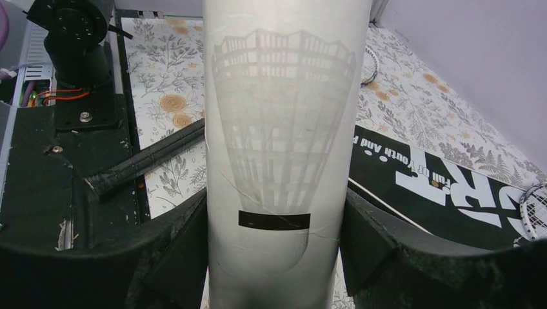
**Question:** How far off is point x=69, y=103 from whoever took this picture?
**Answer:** 0.367 metres.

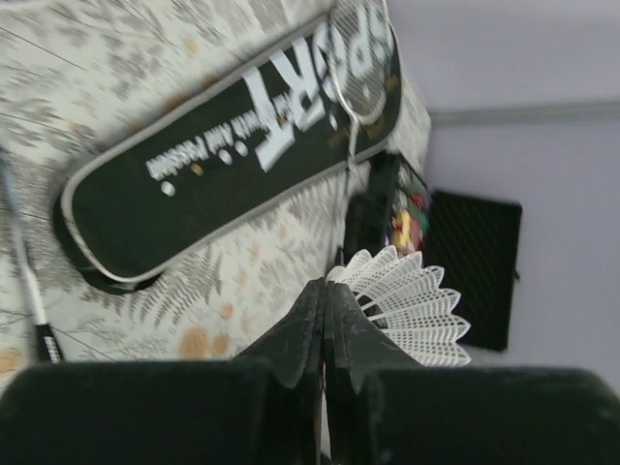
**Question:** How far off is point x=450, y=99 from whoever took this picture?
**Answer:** 0.987 metres.

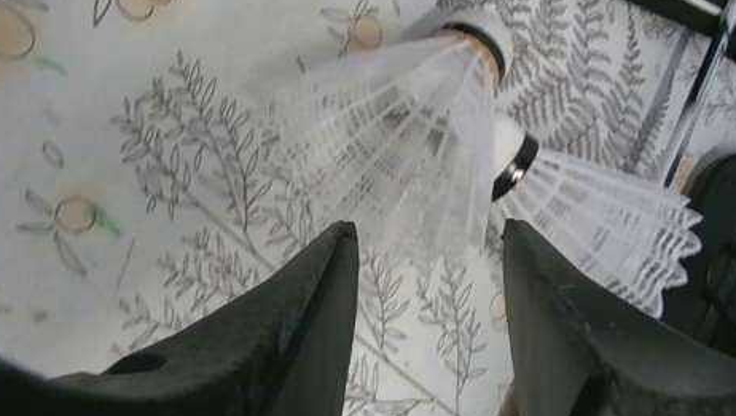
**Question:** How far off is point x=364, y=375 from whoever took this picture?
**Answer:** 0.212 metres.

